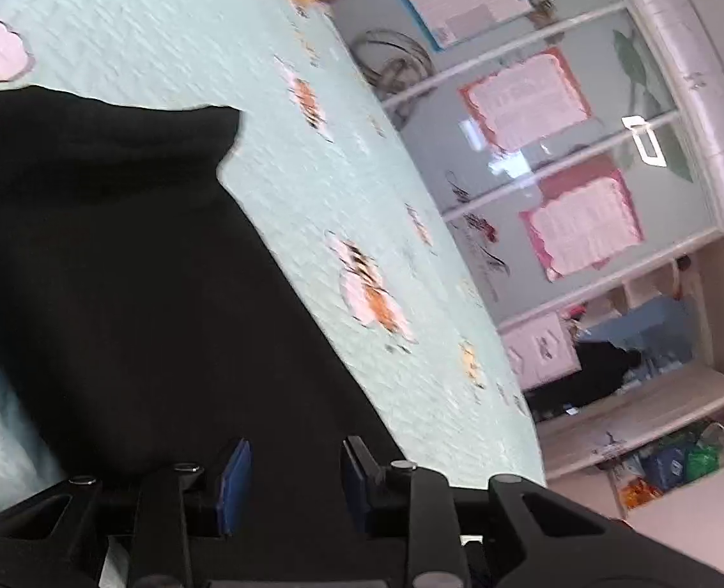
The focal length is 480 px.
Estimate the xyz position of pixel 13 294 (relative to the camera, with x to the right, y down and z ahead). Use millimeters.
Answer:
(-104, -2, 116)

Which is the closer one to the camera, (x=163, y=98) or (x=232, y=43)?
(x=163, y=98)

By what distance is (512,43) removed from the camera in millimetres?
2160

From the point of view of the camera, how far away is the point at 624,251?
234.5 cm

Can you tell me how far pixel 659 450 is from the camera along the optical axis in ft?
8.408

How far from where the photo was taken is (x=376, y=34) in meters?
2.264

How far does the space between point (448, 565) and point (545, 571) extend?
1.6 cm

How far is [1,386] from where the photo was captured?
0.115 meters

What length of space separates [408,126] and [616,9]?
141.5 cm

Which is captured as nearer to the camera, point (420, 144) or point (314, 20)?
point (314, 20)

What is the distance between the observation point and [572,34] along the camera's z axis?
6.826ft

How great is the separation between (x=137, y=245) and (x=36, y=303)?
6.0 centimetres

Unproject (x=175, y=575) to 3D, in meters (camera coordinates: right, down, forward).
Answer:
(-0.026, 0.041, 0.056)

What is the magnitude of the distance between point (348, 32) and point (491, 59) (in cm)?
75.4

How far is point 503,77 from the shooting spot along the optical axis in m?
2.230

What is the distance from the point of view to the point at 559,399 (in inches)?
120.79

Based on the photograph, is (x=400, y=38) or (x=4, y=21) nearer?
(x=4, y=21)
